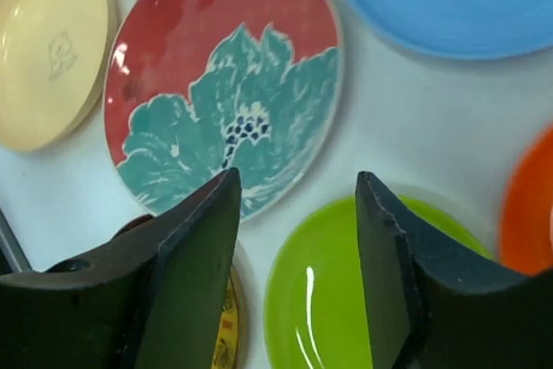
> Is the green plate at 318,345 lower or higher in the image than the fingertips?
lower
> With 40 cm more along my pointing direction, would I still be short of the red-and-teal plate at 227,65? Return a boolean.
false
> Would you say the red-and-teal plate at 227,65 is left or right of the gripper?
left
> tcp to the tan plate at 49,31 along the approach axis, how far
29.2 cm
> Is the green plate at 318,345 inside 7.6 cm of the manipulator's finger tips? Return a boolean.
false
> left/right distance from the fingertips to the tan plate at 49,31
26.6 cm left
